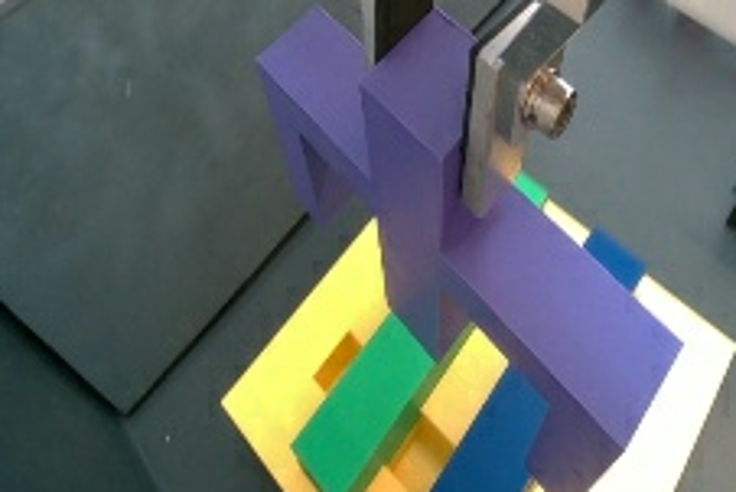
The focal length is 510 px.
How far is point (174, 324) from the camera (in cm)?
38.8
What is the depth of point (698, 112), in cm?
47.1
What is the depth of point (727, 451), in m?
0.338
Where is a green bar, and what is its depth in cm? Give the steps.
Location: (379, 402)
Edge pixels: (332, 390), (402, 443)
Apparent span = √((402 − 332)² + (443 − 390)²) = 88 px
Physical span ≈ 4.8 cm
Depth = focal length × physical span ÷ apparent span = 510 × 4.8 ÷ 88 = 27.8 cm
